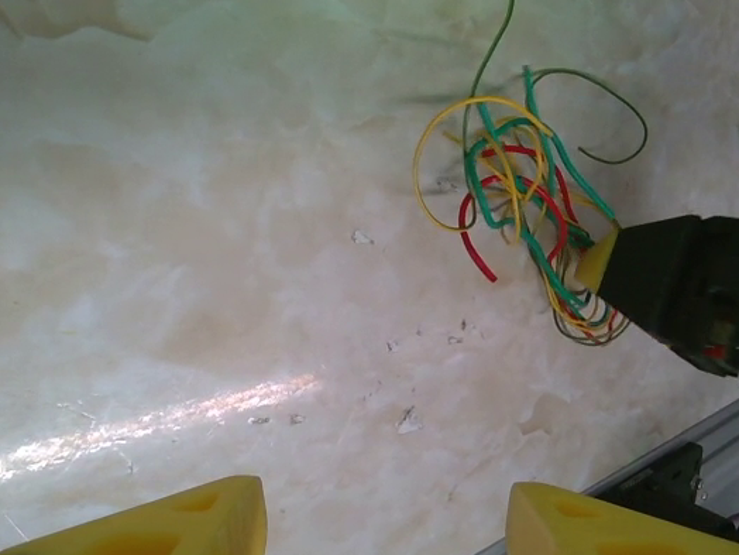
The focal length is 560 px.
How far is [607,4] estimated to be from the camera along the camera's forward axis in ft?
0.998

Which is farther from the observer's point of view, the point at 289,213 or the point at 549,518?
the point at 289,213

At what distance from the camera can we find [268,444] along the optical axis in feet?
0.743

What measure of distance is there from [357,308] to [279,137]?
78 mm

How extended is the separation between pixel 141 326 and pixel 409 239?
0.119 m

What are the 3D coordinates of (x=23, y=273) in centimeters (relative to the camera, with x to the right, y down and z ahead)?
(-10.4, -0.1, 16.8)

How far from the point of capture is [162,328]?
0.638 ft

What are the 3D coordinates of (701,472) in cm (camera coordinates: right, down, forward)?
(30.7, 18.0, 49.3)

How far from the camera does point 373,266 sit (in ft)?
0.795

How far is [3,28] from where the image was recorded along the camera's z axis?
0.515 feet

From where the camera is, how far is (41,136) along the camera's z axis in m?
0.166

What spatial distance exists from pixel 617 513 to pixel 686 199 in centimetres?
37.8

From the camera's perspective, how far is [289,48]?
0.672ft

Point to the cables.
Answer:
(519, 194)

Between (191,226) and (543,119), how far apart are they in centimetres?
19.1

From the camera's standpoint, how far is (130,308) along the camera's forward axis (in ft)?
0.614

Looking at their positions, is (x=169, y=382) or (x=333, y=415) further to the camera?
(x=333, y=415)
